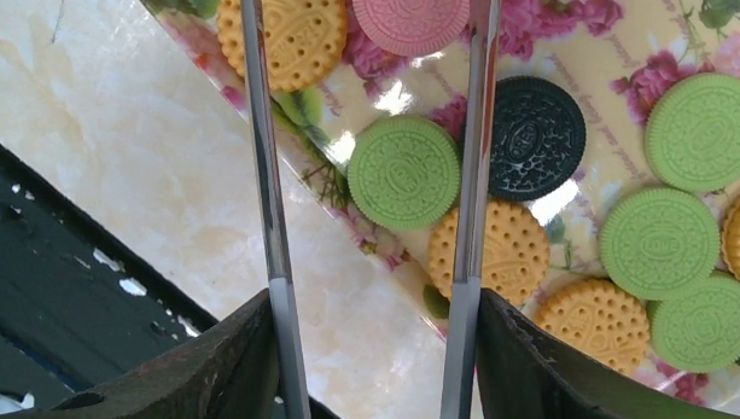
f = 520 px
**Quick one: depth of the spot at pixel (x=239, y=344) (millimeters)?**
Looks like 101 millimeters.

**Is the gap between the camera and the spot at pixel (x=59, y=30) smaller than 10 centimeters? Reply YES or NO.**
NO.

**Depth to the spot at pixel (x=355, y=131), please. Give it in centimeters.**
I'd estimate 21.1 centimeters.

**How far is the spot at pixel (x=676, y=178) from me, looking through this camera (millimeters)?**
The depth is 195 millimeters.

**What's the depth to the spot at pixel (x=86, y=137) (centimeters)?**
Its depth is about 22.6 centimeters.

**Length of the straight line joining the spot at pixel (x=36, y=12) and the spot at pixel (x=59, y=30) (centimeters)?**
1.1 centimeters or so.

